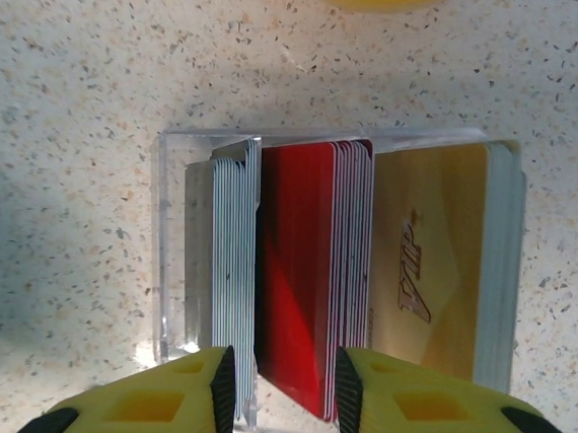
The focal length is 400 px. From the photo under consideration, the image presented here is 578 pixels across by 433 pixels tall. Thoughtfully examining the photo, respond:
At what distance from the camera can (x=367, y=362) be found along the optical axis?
0.080 metres

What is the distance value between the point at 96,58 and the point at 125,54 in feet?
0.043

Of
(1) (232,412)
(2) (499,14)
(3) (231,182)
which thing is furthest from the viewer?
(2) (499,14)

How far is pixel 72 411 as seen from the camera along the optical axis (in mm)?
62

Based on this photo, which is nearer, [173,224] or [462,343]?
[462,343]

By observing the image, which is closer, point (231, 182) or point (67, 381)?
point (231, 182)

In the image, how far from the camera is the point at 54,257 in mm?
181

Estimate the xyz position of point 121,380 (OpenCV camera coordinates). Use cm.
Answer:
(-3.1, 3.0, 7.2)

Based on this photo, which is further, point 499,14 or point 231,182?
point 499,14

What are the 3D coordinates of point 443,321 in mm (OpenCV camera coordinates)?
(43, 30, 112)

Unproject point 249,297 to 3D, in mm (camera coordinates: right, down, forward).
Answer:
(-12, 26, 126)

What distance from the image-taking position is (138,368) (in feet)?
0.610

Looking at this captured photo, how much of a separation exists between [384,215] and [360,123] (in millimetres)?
57

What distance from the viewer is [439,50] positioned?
174 mm

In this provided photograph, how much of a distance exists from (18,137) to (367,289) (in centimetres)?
16.7

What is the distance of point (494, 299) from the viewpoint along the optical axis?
10.2 centimetres

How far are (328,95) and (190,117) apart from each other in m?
0.062

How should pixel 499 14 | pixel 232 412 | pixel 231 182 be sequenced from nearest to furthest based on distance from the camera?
pixel 232 412
pixel 231 182
pixel 499 14

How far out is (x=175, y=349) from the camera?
7.29 inches

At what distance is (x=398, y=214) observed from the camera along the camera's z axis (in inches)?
5.12

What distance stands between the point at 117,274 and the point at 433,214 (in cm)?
14.1

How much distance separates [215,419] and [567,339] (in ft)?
0.605

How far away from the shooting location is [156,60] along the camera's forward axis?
0.569ft
